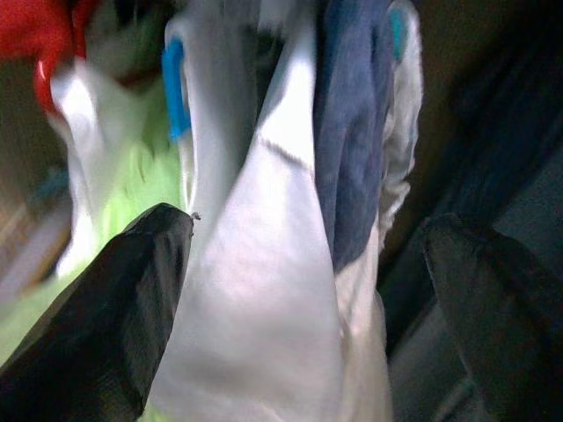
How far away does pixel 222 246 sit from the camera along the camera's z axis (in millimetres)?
127

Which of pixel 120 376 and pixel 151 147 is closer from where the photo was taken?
pixel 120 376

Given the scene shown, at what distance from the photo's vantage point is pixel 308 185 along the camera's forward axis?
11.6 cm

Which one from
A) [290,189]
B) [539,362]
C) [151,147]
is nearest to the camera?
[539,362]

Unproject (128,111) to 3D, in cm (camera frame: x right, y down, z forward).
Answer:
(-8.9, -5.6, 20.9)

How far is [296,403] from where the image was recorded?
155 mm

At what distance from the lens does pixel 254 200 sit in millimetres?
119

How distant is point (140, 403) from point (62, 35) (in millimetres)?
161

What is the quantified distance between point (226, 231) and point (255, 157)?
0.029 meters

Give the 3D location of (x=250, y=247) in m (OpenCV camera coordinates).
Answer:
(-0.011, 0.014, 0.125)

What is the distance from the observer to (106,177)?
0.213m

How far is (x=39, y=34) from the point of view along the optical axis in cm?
15.2

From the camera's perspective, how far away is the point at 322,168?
0.422ft

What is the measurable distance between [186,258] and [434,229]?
0.069 metres

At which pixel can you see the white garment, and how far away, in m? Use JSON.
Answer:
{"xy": [265, 291], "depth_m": 0.130}

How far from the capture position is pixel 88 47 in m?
0.177

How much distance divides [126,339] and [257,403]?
11.3 centimetres
